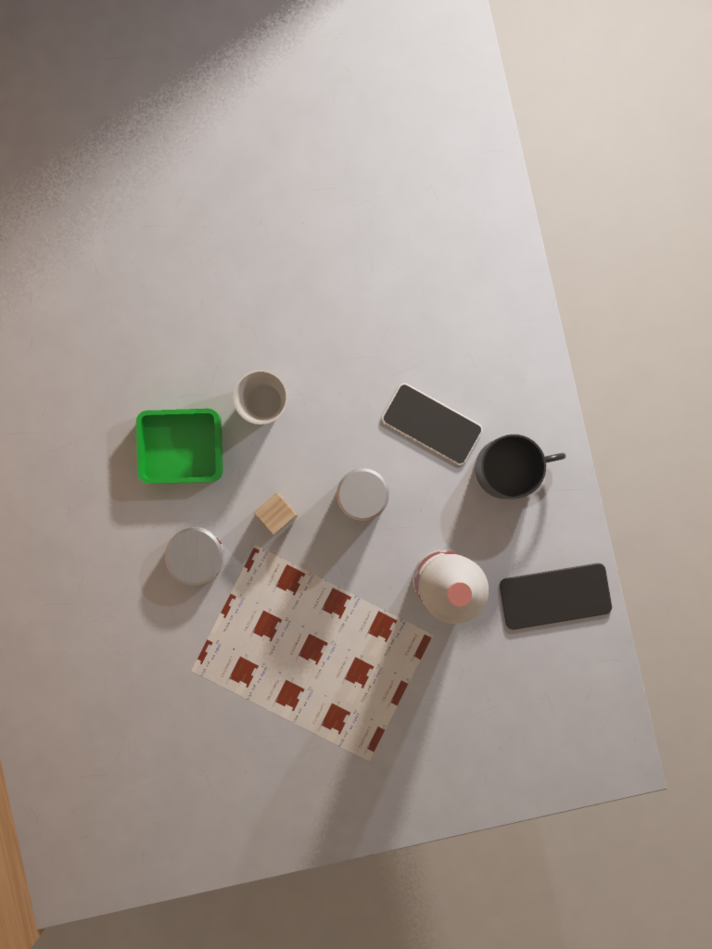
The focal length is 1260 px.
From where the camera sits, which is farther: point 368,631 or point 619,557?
point 619,557

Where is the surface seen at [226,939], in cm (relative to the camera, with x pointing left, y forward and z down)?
(25.6, 249.1, 92.2)

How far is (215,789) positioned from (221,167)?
92.9cm

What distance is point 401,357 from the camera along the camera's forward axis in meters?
1.879

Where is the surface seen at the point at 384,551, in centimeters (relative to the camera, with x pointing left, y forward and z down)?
(-4.2, 187.2, 11.5)

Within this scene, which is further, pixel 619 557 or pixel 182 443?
pixel 619 557

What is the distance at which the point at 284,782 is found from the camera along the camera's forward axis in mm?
1864

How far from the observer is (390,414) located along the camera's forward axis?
186.9 centimetres

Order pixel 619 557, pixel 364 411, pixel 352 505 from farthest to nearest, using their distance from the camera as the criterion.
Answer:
pixel 619 557
pixel 364 411
pixel 352 505

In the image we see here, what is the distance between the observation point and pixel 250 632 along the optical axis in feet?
6.132

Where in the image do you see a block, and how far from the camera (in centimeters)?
[275, 513], 182.5 centimeters

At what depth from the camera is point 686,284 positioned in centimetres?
252.2

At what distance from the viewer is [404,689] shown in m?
1.867

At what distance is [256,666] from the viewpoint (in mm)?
1868

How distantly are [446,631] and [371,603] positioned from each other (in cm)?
11.9

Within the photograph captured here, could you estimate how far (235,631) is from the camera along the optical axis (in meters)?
1.869

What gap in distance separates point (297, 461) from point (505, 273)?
1.381 feet

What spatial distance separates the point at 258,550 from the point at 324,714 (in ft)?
0.862

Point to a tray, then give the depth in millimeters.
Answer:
[179, 446], 1873 millimeters
